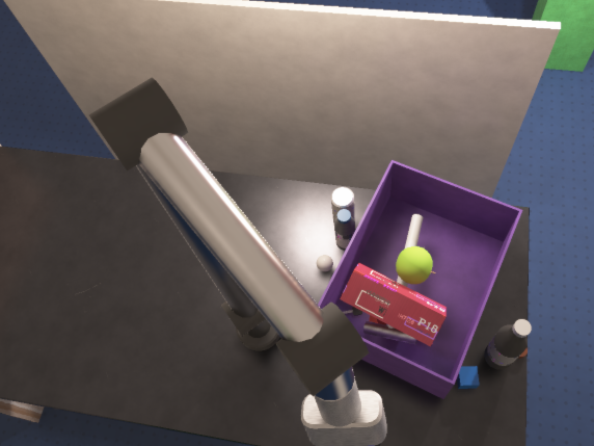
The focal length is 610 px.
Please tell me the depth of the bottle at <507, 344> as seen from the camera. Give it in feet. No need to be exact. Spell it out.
four feet
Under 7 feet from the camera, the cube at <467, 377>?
yes
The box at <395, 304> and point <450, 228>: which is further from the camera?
point <450, 228>
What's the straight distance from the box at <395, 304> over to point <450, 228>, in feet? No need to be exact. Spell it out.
one foot
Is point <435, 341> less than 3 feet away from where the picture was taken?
no
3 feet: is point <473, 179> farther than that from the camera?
yes
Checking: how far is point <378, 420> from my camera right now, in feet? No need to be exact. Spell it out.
three feet
